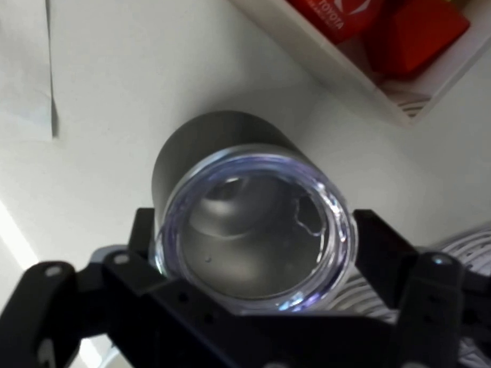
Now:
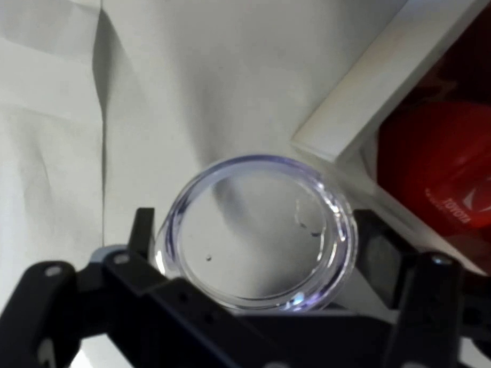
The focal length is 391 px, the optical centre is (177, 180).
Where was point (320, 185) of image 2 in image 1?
moved
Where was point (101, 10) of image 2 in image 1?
out of view
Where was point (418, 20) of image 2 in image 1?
out of view
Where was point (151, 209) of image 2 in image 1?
on the gripper
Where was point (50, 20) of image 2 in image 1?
out of view
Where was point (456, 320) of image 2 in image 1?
on the gripper
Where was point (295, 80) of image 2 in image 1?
out of view
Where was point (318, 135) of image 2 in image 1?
out of view
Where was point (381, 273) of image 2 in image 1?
on the gripper
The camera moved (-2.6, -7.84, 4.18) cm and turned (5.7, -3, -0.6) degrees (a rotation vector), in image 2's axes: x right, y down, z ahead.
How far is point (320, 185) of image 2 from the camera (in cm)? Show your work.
Match in image 1: it moved, so can't triangulate
Depth ≈ 15.4 cm
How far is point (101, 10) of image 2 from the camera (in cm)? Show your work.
Match in image 1: out of view, so can't triangulate
Depth ≈ 19.5 cm
